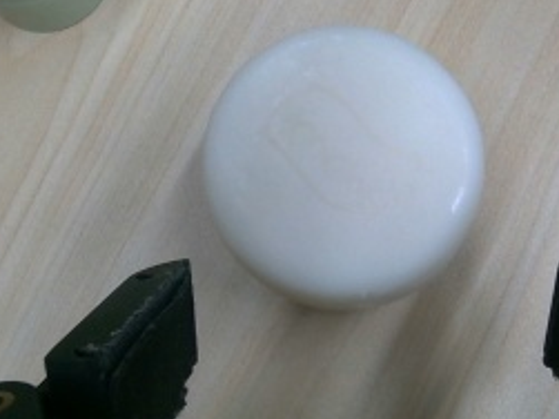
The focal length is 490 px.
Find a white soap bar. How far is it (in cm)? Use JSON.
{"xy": [341, 177], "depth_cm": 10.4}
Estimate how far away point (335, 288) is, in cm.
10.4
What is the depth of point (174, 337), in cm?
8.3
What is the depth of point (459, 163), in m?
0.10
